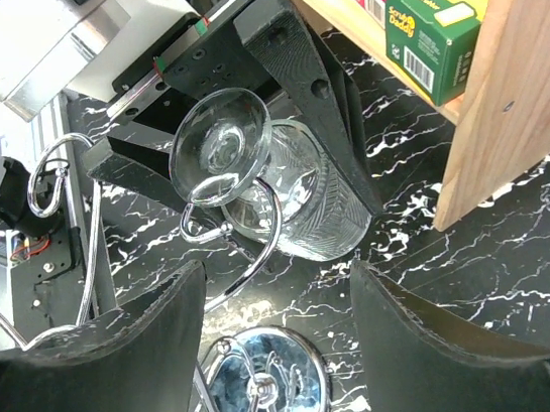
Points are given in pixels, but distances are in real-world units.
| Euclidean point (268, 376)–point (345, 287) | 13.7 cm |
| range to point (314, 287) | 48.8 cm |
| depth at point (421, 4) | 26.5 cm |
